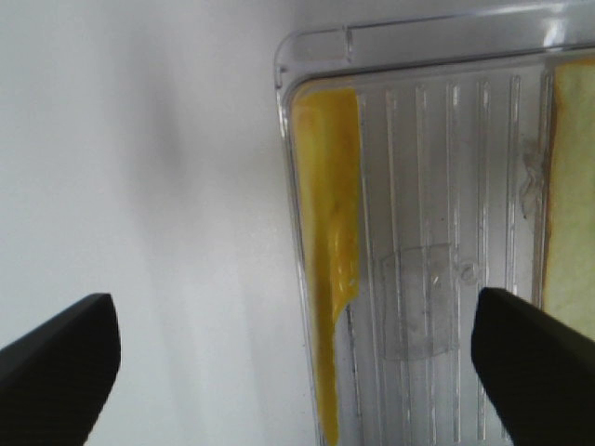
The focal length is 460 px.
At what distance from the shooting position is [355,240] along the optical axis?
0.186m

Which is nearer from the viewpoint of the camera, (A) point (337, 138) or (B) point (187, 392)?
(A) point (337, 138)

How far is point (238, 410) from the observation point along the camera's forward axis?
211 millimetres

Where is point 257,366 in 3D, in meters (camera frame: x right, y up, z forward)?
(-0.017, -0.073, 0.205)

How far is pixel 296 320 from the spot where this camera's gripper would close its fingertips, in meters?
0.080

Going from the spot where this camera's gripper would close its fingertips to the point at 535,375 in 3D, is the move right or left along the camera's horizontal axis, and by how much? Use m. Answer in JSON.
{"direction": "right", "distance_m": 0.049}

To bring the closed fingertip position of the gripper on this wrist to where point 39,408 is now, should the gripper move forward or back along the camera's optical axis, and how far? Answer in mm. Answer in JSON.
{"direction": "back", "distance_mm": 35}

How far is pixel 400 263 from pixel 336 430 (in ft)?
0.285

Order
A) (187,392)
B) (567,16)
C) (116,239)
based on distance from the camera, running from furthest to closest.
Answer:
(187,392), (116,239), (567,16)

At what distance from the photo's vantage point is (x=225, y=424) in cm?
21.3

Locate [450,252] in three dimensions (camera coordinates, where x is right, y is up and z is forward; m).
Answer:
(0.063, -0.020, 0.189)

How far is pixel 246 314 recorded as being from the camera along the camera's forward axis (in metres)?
0.198

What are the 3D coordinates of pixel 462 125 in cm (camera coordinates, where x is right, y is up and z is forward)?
(6.3, 2.9, 17.5)

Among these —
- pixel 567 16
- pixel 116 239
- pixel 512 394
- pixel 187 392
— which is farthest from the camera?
pixel 187 392

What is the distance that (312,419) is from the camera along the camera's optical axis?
0.212 m

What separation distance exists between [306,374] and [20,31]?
0.178 metres

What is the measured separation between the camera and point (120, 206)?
0.607 feet

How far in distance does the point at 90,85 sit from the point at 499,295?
15.4 centimetres

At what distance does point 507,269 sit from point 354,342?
0.071 metres

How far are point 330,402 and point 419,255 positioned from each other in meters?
0.080

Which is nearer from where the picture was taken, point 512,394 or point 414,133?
point 512,394

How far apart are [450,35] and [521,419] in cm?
12.6

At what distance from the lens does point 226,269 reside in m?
0.192

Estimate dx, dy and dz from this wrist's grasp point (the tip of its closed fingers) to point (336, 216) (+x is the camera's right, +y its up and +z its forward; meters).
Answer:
(0.016, 0.026, 0.058)

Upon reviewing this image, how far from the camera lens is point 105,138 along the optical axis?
178mm

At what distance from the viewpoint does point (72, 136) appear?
177 mm
